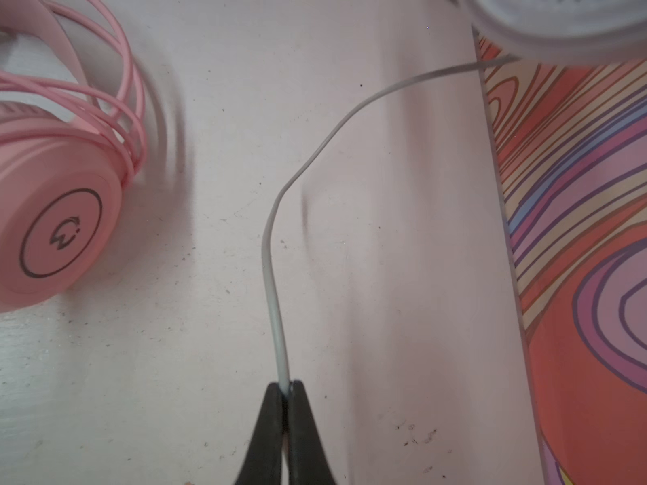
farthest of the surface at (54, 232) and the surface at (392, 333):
the surface at (392, 333)
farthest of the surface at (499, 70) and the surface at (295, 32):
the surface at (499, 70)
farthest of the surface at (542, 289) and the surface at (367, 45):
the surface at (542, 289)
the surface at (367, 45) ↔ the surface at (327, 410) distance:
36.9 centimetres
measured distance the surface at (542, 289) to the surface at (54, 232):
49.4 centimetres
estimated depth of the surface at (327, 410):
24.2 centimetres
